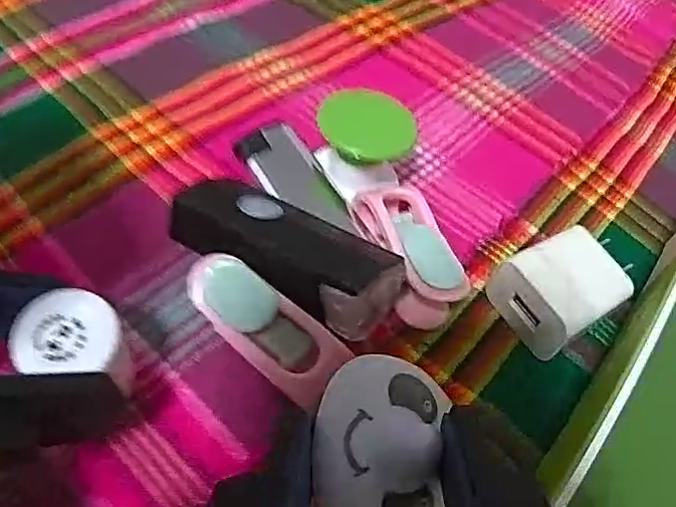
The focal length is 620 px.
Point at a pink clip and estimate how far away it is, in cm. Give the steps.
Pixel: (264, 327)
Edge pixels: (239, 354), (286, 299)
Span in the image = sqrt((286 - 239)^2 + (354 - 299)^2) = 72 px
Physical span: about 1.8 cm
Depth = focal length * physical span / span in the image = 620 * 1.8 / 72 = 15.5 cm
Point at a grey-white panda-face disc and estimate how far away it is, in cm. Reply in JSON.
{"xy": [376, 432], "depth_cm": 11.8}
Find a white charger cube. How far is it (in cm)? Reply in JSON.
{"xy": [554, 287], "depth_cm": 18.5}
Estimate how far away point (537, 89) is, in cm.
28.6
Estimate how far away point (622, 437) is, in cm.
17.7
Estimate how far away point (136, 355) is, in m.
0.16
